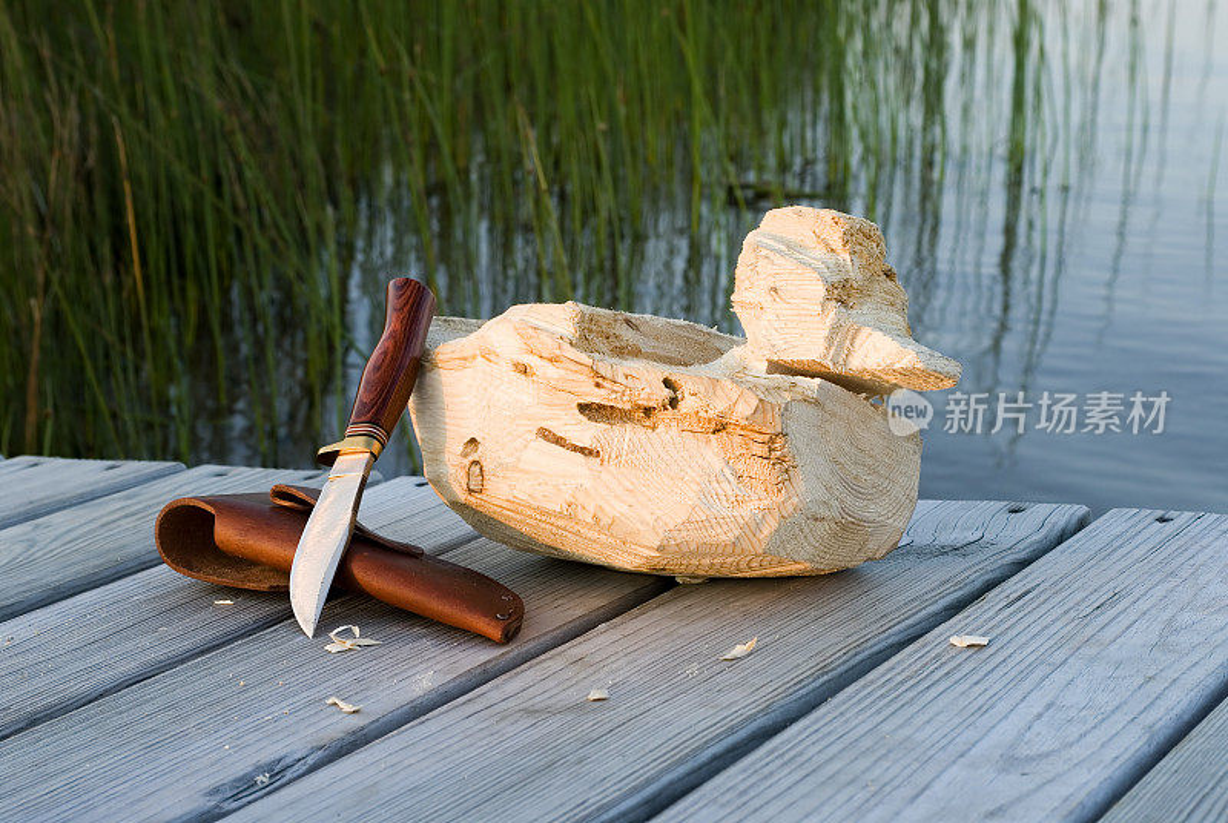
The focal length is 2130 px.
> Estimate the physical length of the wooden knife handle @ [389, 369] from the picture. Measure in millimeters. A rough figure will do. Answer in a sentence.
I'd put the wooden knife handle @ [389, 369] at 106 millimetres.
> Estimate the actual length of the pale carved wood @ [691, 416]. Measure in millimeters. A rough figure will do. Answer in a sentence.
It measures roughly 281 millimetres.
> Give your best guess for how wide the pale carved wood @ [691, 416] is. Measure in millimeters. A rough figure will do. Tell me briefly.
134 millimetres
